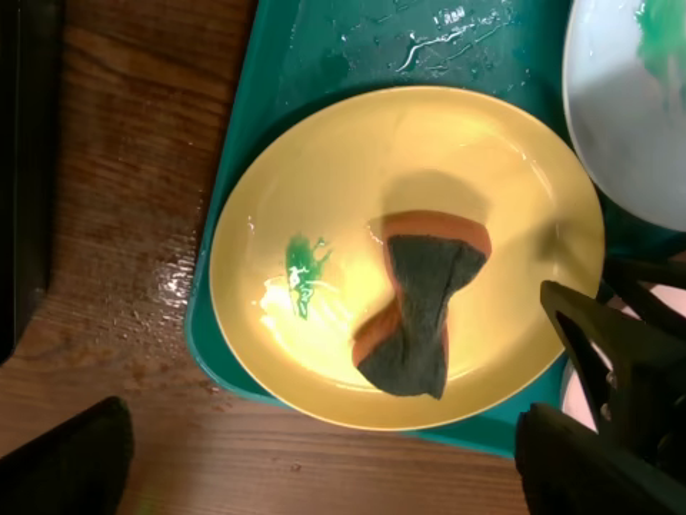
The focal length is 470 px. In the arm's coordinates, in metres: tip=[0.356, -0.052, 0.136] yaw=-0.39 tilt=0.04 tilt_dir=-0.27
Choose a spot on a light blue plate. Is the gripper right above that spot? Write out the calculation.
Light blue plate: at (668, 143)
Where the gripper would land: (314, 200)
Gap right in the picture ≈ 0.164 m
Gap up in the picture ≈ 0.029 m
Picture right, in the arm's axes = (cos(yaw), sin(yaw)) = (cos(-0.39), sin(-0.39)) = (0.925, -0.380)
Picture up, in the arm's axes = (-sin(yaw), cos(yaw)) = (0.380, 0.925)
Move = gap right × picture right + gap up × picture up = 0.164 × (0.925, -0.380) + 0.029 × (0.380, 0.925) = (0.163, -0.035) m
Target = tip + move = (0.356, -0.052) + (0.163, -0.035) = (0.519, -0.087) m
Length of the move = √(0.163² + (-0.035)²) = 0.167 m
Lined up (within 0.02 m)? 0.167 ≥ 0.02, so no
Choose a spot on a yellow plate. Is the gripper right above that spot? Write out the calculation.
Yellow plate: at (525, 186)
Where the gripper would land: (314, 200)
Gap right in the picture ≈ 0.100 m
Gap up in the picture ≈ 0.007 m
Picture right, in the arm's axes = (cos(yaw), sin(yaw)) = (cos(-0.39), sin(-0.39)) = (0.925, -0.380)
Picture up, in the arm's axes = (-sin(yaw), cos(yaw)) = (0.380, 0.925)
Move = gap right × picture right + gap up × picture up = 0.100 × (0.925, -0.380) + 0.007 × (0.380, 0.925) = (0.095, -0.032) m
Target = tip + move = (0.356, -0.052) + (0.095, -0.032) = (0.451, -0.084) m
Length of the move = √(0.095² + (-0.032)²) = 0.100 m
Lined up (within 0.02 m)? 0.100 ≥ 0.02, so no
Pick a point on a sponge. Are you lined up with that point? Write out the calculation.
Sponge: at (418, 322)
Where the gripper would land: (314, 200)
Gap right in the picture ≈ 0.049 m
Gap up in the picture ≈ -0.050 m
Picture right, in the arm's axes = (cos(yaw), sin(yaw)) = (cos(-0.39), sin(-0.39)) = (0.925, -0.380)
Picture up, in the arm's axes = (-sin(yaw), cos(yaw)) = (0.380, 0.925)
Move = gap right × picture right + gap up × picture up = 0.049 × (0.925, -0.380) + (-0.050) × (0.380, 0.925) = (0.026, -0.065) m
Target = tip + move = (0.356, -0.052) + (0.026, -0.065) = (0.382, -0.117) m
Length of the move = √(0.026² + (-0.065)²) = 0.070 m
Lined up (within 0.02 m)? 0.070 ≥ 0.02, so no
